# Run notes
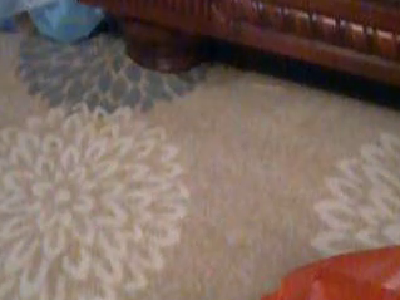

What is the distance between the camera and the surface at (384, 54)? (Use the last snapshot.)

That's 0.567 m.

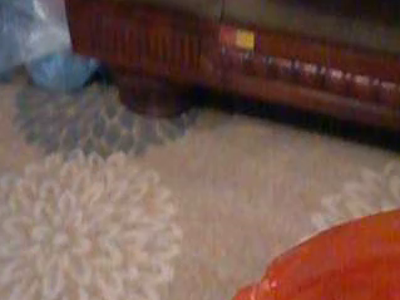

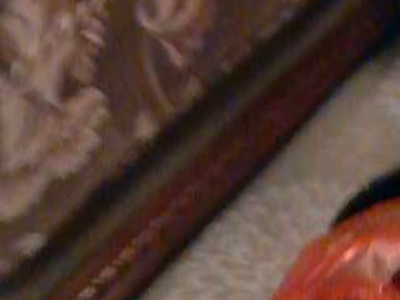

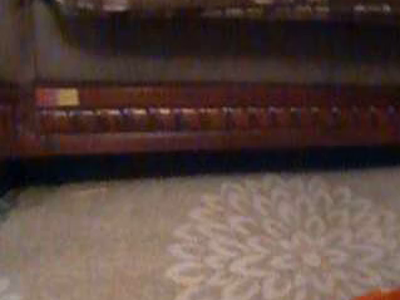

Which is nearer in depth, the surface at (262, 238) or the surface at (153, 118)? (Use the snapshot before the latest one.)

The surface at (153, 118) sits closer.

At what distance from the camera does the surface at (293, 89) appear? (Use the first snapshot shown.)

0.717 m, roughly.

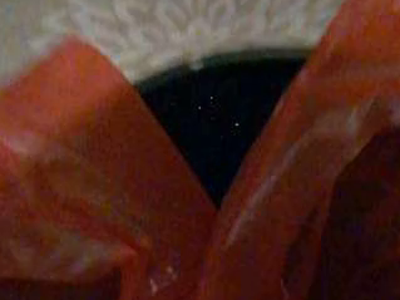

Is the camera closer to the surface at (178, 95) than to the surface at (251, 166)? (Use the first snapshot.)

no

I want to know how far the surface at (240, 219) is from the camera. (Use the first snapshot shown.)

About 0.530 m.

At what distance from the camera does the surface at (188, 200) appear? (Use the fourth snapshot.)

I'd say 0.746 m.

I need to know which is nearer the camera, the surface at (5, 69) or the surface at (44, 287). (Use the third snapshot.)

The surface at (5, 69) is closer to the camera.

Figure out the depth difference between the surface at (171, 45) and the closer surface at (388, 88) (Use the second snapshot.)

0.091 m more distance.

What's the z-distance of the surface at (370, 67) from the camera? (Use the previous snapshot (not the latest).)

Roughly 0.726 m.

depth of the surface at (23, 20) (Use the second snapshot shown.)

I'd say 0.789 m.

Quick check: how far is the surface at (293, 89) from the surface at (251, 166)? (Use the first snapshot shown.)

My estimate is 0.181 m.

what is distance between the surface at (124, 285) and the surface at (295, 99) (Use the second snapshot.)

The distance is about 0.339 m.

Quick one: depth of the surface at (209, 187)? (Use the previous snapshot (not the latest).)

That's 0.781 m.

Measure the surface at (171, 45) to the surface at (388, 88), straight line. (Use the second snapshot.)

About 0.344 m.

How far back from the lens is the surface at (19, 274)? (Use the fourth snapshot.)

About 0.580 m from the camera.

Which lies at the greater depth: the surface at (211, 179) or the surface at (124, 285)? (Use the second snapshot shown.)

The surface at (211, 179) is further away.

